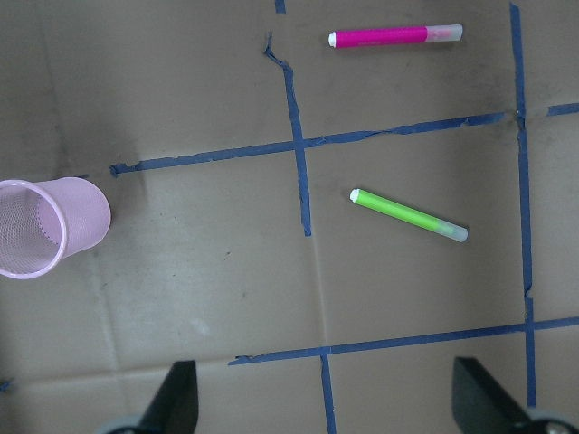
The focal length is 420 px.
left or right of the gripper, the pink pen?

With respect to the fingers, the pink pen is located on the right.

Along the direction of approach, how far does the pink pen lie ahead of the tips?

The pink pen lies ahead of the gripper tips, along the gripper axis, by 0.284 m.

